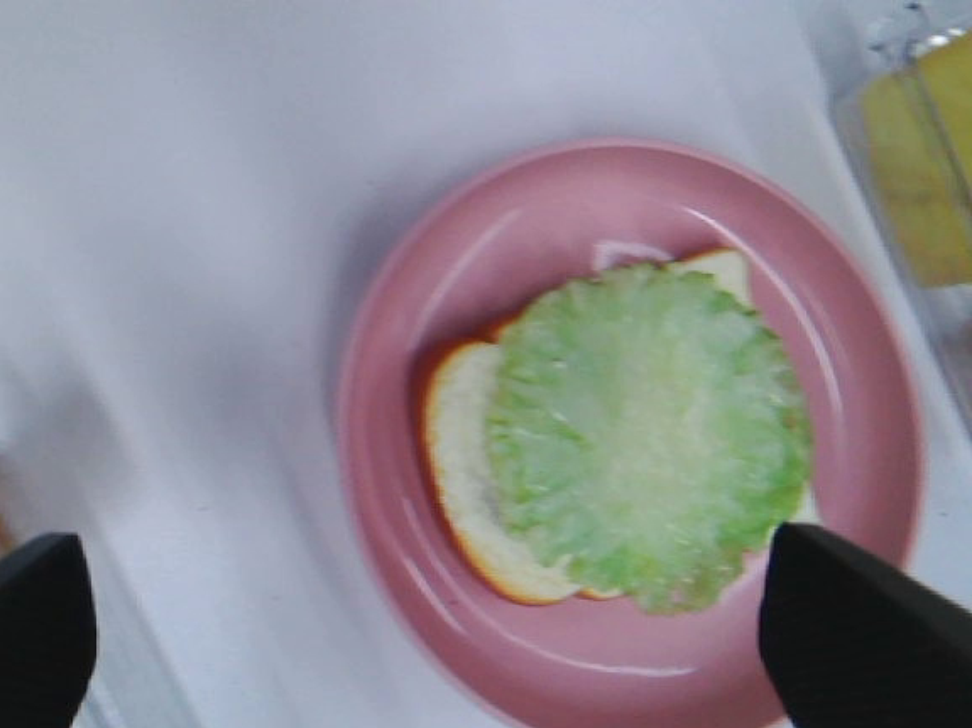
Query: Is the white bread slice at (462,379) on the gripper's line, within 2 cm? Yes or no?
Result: no
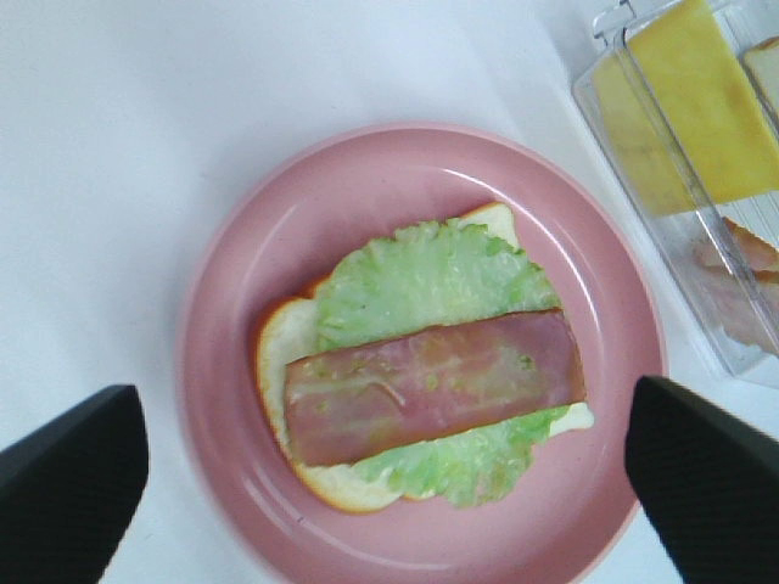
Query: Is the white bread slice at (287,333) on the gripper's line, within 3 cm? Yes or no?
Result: no
